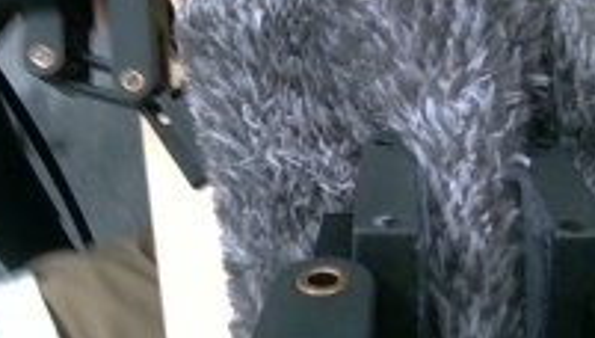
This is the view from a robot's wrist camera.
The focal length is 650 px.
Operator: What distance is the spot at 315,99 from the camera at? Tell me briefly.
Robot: 9.4 cm.
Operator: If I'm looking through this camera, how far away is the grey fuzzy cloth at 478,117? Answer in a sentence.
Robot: Its depth is about 8.1 cm.
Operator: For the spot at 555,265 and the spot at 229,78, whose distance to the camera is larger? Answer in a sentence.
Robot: My answer is the spot at 229,78.
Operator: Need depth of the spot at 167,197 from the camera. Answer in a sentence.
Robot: I'd estimate 29.7 cm.
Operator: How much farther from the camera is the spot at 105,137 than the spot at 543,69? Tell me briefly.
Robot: Estimated 131.0 cm.
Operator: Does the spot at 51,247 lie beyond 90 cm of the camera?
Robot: No
